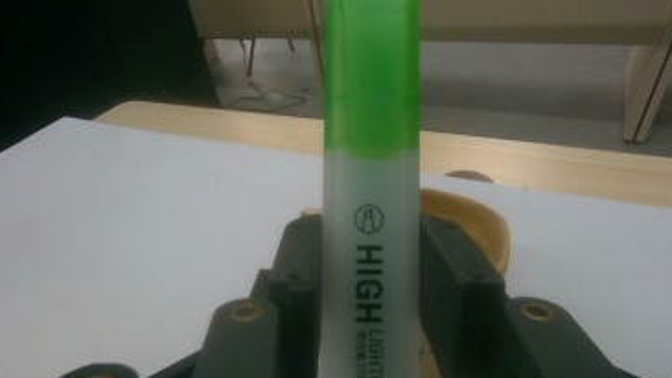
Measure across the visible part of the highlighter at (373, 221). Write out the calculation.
Actual size ~ 2.0 cm
Opposite edges: (322, 220), (418, 222)
Size in the image = sqrt((418 - 322)**2 + (222 - 220)**2) = 96 px
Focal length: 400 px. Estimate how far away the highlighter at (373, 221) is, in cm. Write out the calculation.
Distance from the camera = focal length * actual size / size in the image = 400 * 2.0 / 96 = 8.3 cm
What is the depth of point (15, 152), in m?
0.492
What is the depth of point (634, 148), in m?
1.335
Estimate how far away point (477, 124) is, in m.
1.555
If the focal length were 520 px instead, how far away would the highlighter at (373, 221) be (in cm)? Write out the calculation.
Distance from the camera = focal length * actual size / size in the image = 520 * 2.0 / 96 = 10.8 cm
